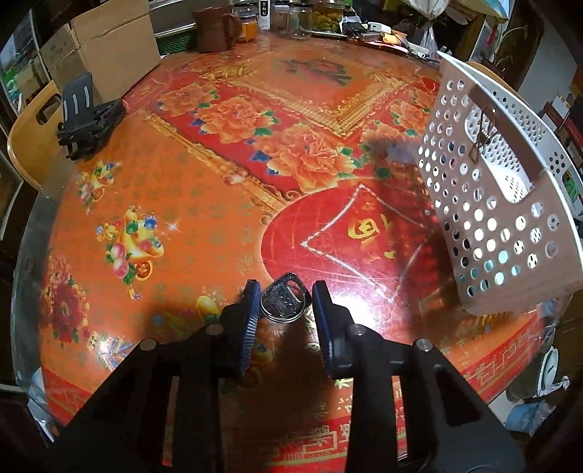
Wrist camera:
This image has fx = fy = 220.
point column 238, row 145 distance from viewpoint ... 8 in
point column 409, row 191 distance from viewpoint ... 8 in
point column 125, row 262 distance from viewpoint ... 6 in
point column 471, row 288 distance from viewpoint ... 5 in
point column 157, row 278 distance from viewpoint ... 6 in
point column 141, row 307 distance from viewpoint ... 5 in
